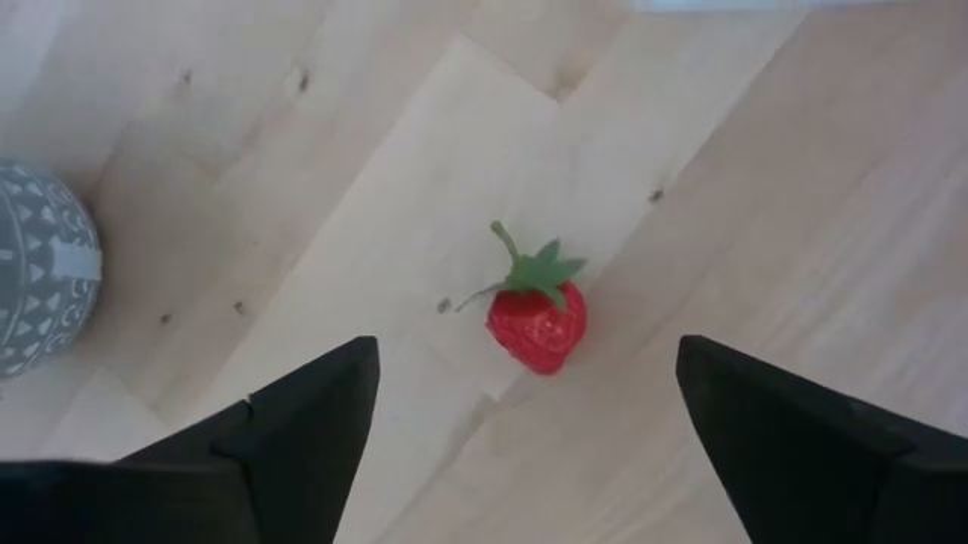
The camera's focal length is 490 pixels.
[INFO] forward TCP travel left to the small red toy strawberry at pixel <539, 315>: 0.04 m.
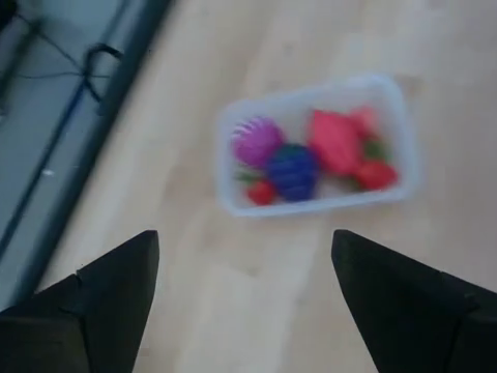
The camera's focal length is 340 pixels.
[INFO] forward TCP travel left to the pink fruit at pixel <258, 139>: 0.24 m.
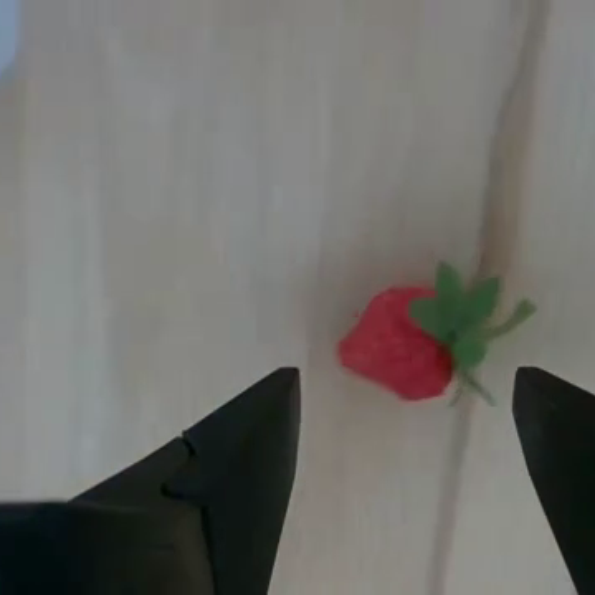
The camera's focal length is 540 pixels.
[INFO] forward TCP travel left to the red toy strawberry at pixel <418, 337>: 0.04 m.
